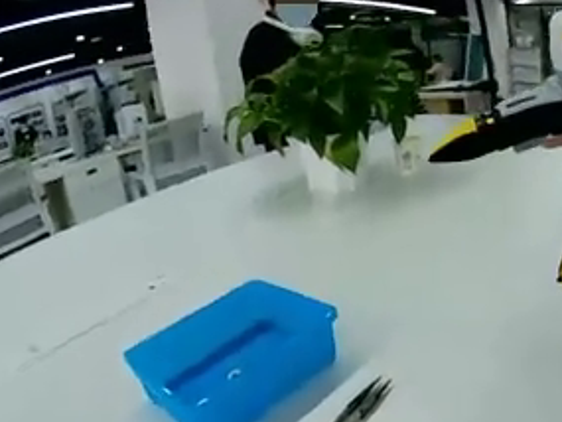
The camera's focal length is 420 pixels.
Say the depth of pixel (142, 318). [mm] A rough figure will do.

506

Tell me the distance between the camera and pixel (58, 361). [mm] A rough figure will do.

433

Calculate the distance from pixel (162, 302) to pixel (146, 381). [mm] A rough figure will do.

240

